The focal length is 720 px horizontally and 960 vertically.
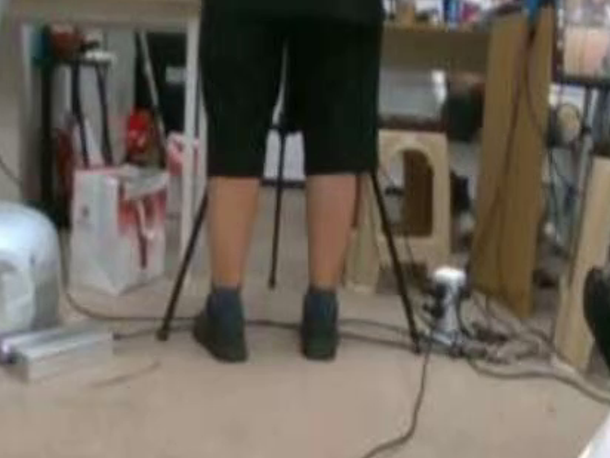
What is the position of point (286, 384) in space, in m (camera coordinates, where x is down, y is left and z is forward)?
(0.261, 0.043, 1.612)

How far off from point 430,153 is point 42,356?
1442 mm

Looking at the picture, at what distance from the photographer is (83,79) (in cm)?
288.2

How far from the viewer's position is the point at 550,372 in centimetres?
184.7

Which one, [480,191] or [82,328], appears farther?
[480,191]

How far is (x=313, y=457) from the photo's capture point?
4.350ft

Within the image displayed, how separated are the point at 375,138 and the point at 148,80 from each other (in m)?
1.89

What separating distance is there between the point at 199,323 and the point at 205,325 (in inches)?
1.29

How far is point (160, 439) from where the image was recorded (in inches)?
52.26

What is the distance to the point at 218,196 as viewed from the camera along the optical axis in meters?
1.81

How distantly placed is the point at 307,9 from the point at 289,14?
4.1 centimetres

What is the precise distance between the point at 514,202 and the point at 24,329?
5.187ft

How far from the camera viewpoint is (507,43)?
97.68 inches

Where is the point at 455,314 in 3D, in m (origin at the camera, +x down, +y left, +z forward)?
(0.181, -0.411, 2.076)

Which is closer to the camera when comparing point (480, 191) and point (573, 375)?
point (573, 375)

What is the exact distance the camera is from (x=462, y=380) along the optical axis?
1.76 m

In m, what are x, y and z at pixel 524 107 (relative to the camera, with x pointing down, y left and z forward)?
(-0.285, -0.685, 2.417)

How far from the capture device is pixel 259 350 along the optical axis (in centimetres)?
178.8

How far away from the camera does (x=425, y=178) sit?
8.365 feet

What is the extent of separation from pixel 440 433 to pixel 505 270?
3.607 feet
